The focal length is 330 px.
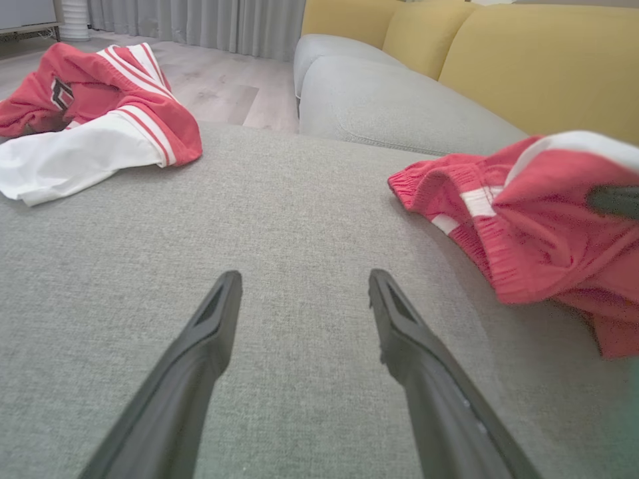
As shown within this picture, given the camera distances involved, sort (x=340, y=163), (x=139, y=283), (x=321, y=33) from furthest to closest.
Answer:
(x=321, y=33) → (x=340, y=163) → (x=139, y=283)

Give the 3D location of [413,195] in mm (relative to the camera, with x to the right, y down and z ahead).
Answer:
(76, -36, 270)

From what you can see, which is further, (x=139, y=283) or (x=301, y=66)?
(x=301, y=66)

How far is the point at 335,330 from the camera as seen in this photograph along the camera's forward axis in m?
0.176

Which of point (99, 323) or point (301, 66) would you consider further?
point (301, 66)

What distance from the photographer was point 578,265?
16.4 cm

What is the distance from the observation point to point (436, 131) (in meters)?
0.675

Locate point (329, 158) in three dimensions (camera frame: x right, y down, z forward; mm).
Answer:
(11, -88, 359)

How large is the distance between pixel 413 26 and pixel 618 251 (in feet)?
7.338

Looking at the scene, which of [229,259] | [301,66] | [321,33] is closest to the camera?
[229,259]

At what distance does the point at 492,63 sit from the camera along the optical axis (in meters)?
1.160

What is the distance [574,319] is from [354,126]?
1.723 feet

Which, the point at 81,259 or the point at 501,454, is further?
the point at 81,259

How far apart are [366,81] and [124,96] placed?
80.6cm

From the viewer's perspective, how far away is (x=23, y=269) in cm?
16.7

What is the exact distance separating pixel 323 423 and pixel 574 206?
0.523 ft

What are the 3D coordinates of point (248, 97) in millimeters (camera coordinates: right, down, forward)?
(-428, -857, 1973)

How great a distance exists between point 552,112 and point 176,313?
103.4 cm

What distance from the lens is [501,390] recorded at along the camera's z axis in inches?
6.70

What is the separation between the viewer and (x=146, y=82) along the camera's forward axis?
28.3 cm

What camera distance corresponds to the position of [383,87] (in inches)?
35.45

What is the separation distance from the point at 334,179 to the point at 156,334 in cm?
21.2

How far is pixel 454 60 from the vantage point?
143.8 cm
